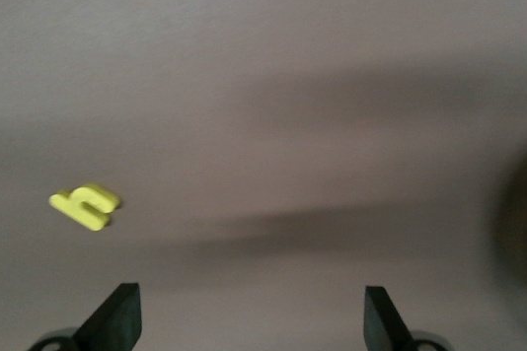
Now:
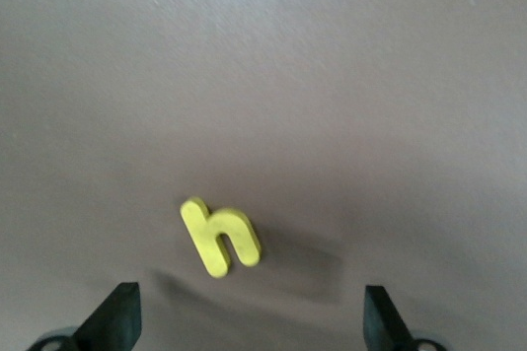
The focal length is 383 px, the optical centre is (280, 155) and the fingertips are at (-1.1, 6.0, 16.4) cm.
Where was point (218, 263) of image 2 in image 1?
[94, 221]
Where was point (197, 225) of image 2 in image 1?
[66, 205]
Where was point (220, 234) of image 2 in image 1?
[82, 203]
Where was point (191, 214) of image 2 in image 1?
[58, 200]
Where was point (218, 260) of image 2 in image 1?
[92, 220]
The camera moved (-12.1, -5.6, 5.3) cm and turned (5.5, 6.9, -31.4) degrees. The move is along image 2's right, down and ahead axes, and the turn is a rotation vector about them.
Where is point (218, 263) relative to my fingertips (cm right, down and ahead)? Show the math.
Match in image 1: (94, 221)
Lens distortion: small
Without the rotation = (94, 221) rotated by (-5.5, -6.9, 31.4) degrees = (15, 134)
Parallax in x = 15 - 218 = -203 px
Pixels from centre = 15 - 280 = -265 px
Depth = (focal length * move right - pixels from centre * move ahead) / parallax = (383 * (-12.1) - (-265) * 5.3) / (-203) = (-4634.3 - (-1404.5)) / (-203) = -3229.8 / (-203) = 15.9 cm
Right of the camera = (x - centre x) * depth / focal length = (218 - 280) * 15.9 / 383 = -2.6 cm
Down from the camera = (y - centre y) * depth / focal length = (263 - 155) * 15.9 / 383 = 4.5 cm
From the fingertips = (right, down, depth) - fingertips = (-2.6, 4.5, 15.9) - (-1.1, 6.0, 16.4) = (-1.5, -1.5, -0.5) cm
Between the fingers? maybe
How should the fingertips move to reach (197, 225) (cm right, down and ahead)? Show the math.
Match in image 1: (66, 205)
Lens distortion: small
Without the rotation = (66, 205) rotated by (-5.5, -6.9, 31.4) degrees = (-2, 104)
Parallax in x = -2 - 197 = -199 px
Pixels from centre = -2 - 280 = -282 px
Depth = (focal length * move right - pixels from centre * move ahead) / parallax = (383 * (-12.1) - (-282) * 5.3) / (-199) = (-4634.3 - (-1494.6)) / (-199) = -3139.7 / (-199) = 15.8 cm
Right of the camera = (x - centre x) * depth / focal length = (197 - 280) * 15.8 / 383 = -3.4 cm
Down from the camera = (y - centre y) * depth / focal length = (225 - 155) * 15.8 / 383 = 2.9 cm
From the fingertips = (right, down, depth) - fingertips = (-3.4, 2.9, 15.8) - (-1.1, 6.0, 16.4) = (-2.3, -3.1, -0.6) cm
Between the fingers? no
